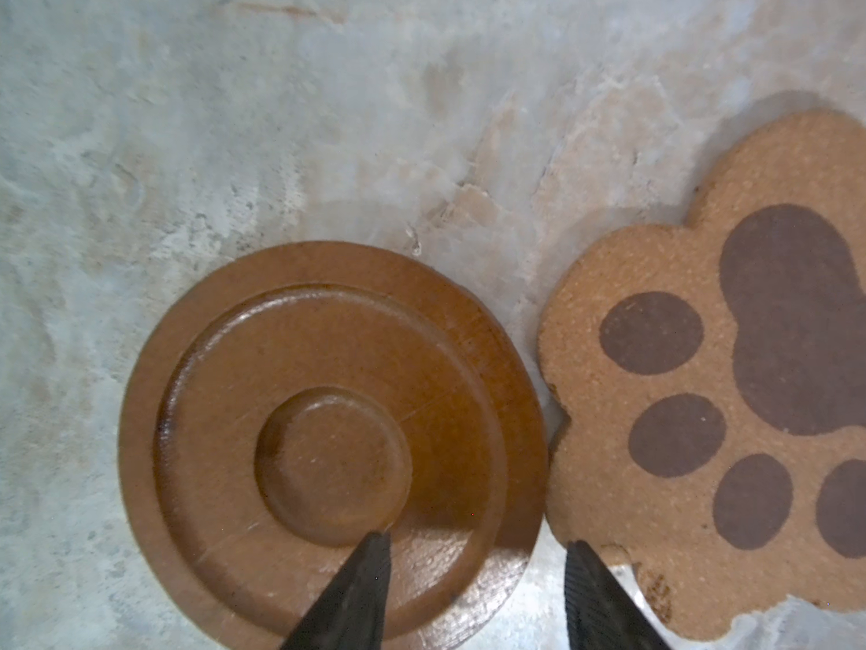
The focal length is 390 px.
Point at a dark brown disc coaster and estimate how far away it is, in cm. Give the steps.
Pixel: (330, 440)
Edges: (119, 449), (544, 445)
Size in the image = sqrt((544 - 119)^2 + (449 - 445)^2) = 425 px
Actual size ≈ 11.2 cm
Depth = focal length * actual size / size in the image = 390 * 11.2 / 425 = 10.3 cm
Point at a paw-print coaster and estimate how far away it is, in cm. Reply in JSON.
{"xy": [781, 381], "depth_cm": 9.9}
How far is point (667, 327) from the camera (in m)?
0.098
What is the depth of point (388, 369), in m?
0.099
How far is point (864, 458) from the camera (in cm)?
10.1
